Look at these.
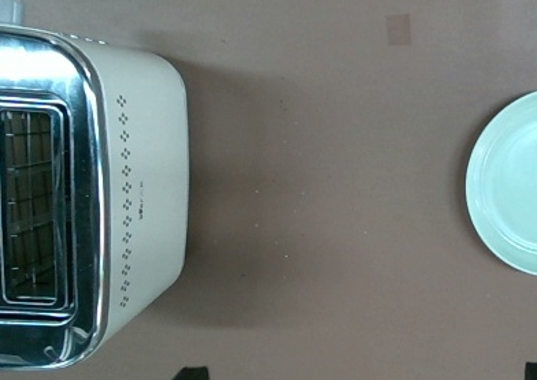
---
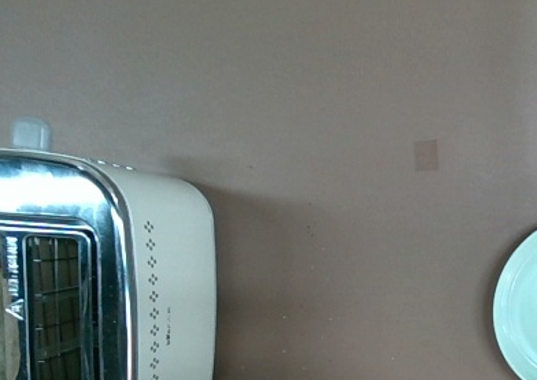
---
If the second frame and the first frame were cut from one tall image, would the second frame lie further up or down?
Up.

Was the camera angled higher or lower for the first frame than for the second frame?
Lower.

